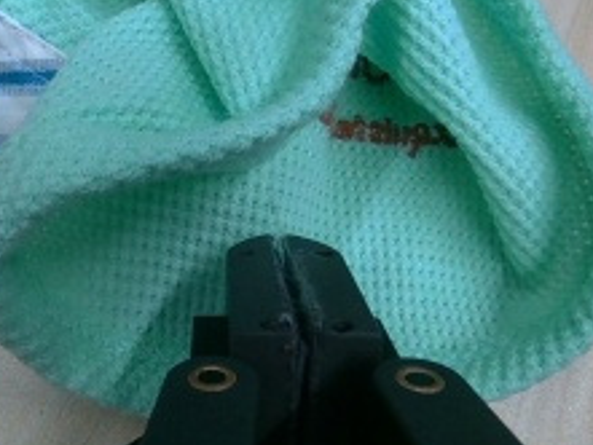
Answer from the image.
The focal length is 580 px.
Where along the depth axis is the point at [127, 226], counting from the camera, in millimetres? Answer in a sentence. The point at [127, 226] is at a depth of 92 millimeters.
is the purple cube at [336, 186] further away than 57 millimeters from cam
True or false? I can't see the purple cube here.
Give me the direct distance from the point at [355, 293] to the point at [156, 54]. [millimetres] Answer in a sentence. The 3D distance between the point at [355, 293] and the point at [156, 54] comes to 56 millimeters.
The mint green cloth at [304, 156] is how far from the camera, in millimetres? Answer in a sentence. The camera depth at the mint green cloth at [304, 156] is 103 millimeters.
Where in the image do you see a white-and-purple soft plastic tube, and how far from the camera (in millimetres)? I can't tell, because I don't see any white-and-purple soft plastic tube.
